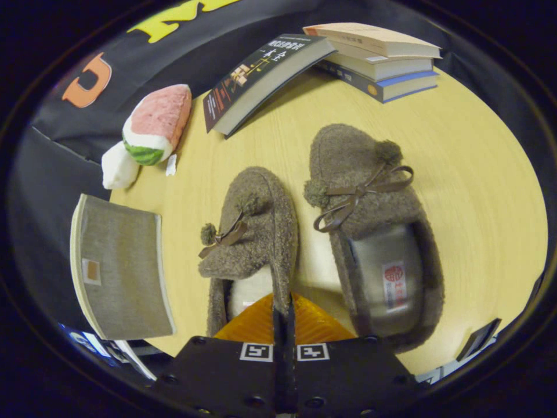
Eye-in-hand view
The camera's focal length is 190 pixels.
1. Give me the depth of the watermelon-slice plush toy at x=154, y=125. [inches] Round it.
11
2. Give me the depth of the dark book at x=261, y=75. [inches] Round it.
8
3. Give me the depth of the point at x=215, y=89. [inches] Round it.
12
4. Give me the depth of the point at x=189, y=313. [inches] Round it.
9
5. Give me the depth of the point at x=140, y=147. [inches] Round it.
11
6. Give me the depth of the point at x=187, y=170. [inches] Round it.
13
